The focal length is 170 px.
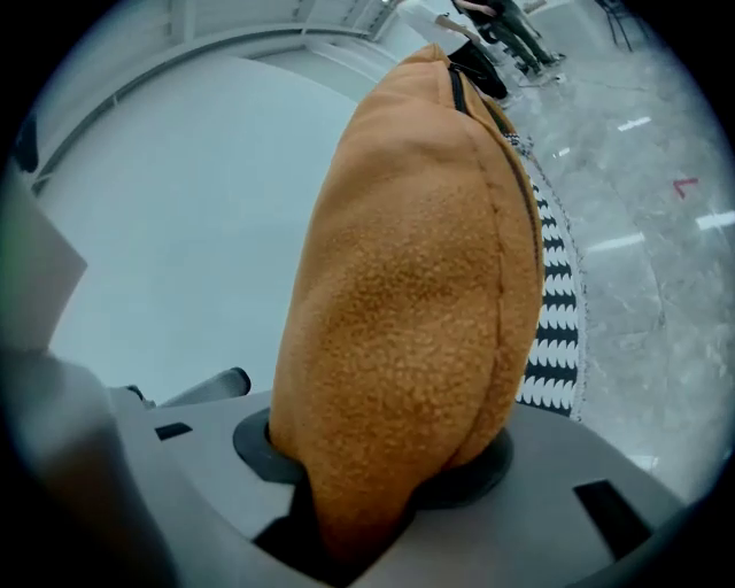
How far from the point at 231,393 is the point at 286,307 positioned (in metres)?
0.543

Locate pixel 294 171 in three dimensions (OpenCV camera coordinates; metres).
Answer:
(-0.352, -0.554, 0.651)

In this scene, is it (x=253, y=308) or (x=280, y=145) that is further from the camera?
(x=280, y=145)

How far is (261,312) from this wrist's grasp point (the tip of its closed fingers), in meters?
0.575

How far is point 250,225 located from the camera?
1.794 ft

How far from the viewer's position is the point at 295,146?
2.178ft

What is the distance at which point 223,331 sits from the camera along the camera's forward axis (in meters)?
0.467

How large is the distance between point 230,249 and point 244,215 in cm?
14.6

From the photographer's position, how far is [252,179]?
55.6 cm

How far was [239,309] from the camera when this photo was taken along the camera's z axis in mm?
503

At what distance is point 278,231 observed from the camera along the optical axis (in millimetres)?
599

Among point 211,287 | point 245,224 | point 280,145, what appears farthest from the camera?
point 280,145

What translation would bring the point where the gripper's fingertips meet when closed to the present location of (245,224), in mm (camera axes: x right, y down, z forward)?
(-467, -312, 430)

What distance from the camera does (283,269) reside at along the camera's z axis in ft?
1.947

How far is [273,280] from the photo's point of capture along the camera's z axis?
22.55 inches

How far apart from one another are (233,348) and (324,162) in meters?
0.908

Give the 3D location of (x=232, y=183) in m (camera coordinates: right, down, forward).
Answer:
(-0.563, -0.446, 0.514)

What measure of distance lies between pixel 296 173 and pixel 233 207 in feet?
1.034

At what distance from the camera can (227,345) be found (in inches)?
18.44

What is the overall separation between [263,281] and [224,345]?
25.6 centimetres

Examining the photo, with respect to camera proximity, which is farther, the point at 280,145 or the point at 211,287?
the point at 280,145

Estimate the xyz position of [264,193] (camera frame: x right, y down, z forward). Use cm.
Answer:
(-43.7, -40.8, 58.0)

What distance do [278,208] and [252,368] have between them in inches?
23.92

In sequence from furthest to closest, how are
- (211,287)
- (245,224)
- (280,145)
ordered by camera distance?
(280,145)
(245,224)
(211,287)
